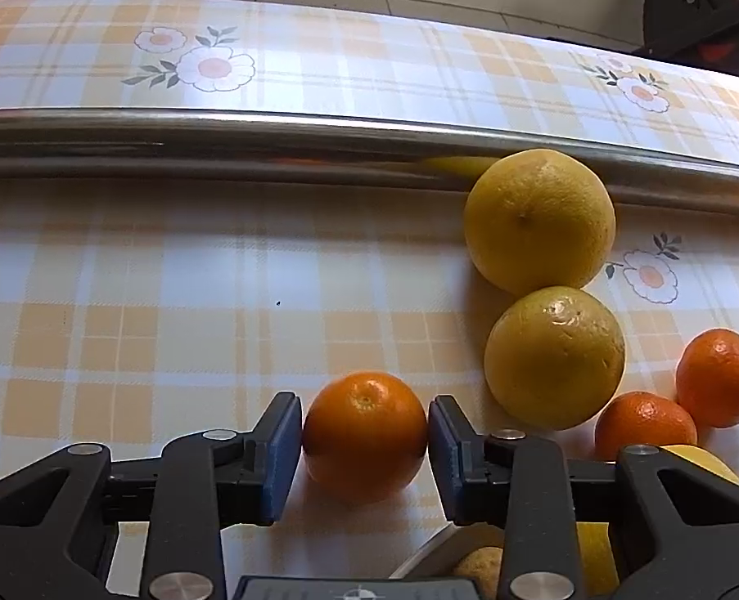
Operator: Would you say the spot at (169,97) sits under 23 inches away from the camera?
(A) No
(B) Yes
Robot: B
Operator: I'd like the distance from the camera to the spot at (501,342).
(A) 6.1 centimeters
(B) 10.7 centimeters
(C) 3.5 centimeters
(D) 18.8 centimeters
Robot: D
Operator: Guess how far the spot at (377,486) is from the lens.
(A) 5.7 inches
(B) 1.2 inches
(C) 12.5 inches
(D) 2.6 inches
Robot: A
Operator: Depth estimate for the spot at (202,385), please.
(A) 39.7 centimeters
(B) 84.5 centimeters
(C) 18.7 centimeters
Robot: C
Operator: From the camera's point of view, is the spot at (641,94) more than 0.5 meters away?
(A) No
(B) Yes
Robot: A
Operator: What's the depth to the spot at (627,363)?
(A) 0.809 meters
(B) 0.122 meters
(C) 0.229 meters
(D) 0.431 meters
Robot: C
